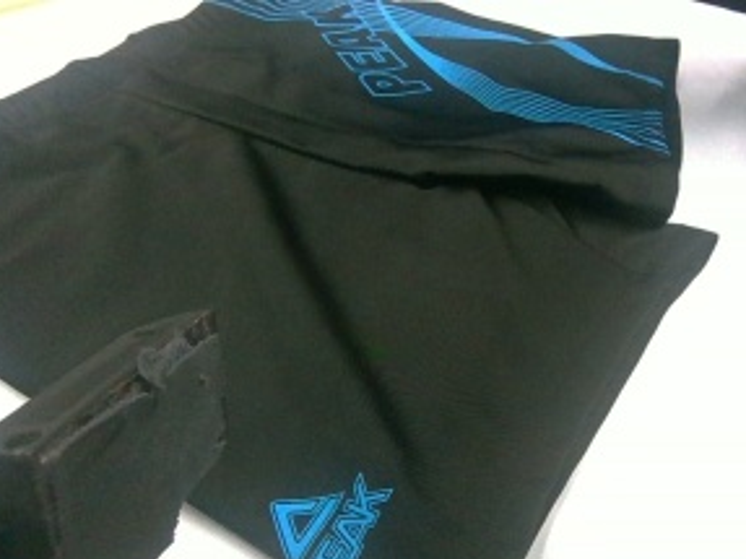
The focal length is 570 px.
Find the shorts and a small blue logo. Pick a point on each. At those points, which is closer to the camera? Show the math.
Shorts: at (417, 287), depth ≈ 22.1 cm
Small blue logo: at (328, 526), depth ≈ 15.5 cm
Compare the depths: 15.5 < 22.1
Answer: small blue logo
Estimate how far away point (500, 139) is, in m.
0.28
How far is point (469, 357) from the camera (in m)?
0.20
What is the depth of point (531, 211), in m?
0.26
